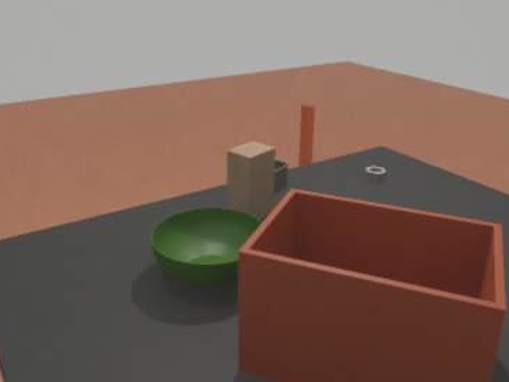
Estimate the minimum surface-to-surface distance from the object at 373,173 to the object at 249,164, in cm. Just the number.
24.6
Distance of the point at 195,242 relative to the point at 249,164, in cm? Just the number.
15.3
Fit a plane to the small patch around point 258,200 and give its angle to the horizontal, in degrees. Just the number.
90
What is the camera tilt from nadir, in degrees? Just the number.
66
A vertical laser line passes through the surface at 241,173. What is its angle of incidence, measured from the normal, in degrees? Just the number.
90
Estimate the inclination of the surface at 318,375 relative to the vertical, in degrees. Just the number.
0
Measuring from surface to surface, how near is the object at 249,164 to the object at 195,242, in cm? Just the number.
7.3
